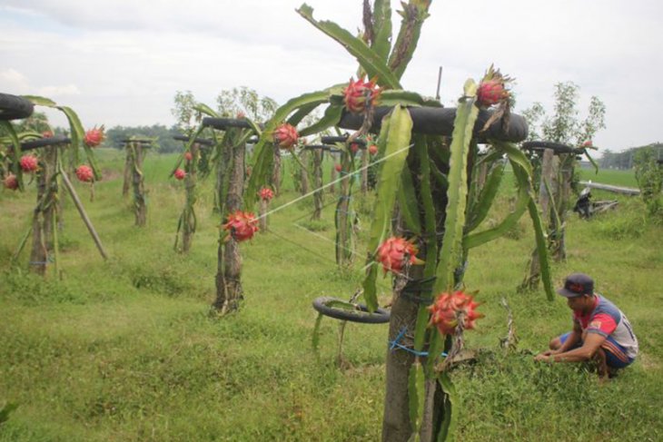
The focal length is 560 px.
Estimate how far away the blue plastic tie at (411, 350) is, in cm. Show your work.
Endpoints: (391, 339), (447, 355)
Actual size ≈ 21.0 cm
Apparent size = √((447 - 391)² + (355 - 339)²) = 58 px
Distance from the camera = focal length × actual size / apparent size = 560 × 21.0 / 58 = 202.8 cm
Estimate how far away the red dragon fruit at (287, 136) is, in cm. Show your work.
Endpoints: (286, 123), (286, 148)
Actual size ≈ 8.4 cm
Apparent size = 148 - 123 = 25 px
Distance from the camera = focal length × actual size / apparent size = 560 × 8.4 / 25 = 188.2 cm
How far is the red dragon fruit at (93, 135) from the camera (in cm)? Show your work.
Endpoints: (83, 137), (105, 136)
Actual size ≈ 19.6 cm
Apparent size = √((105 - 83)² + (137 - 136)²) = 22 px
Distance from the camera = focal length × actual size / apparent size = 560 × 19.6 / 22 = 498.9 cm
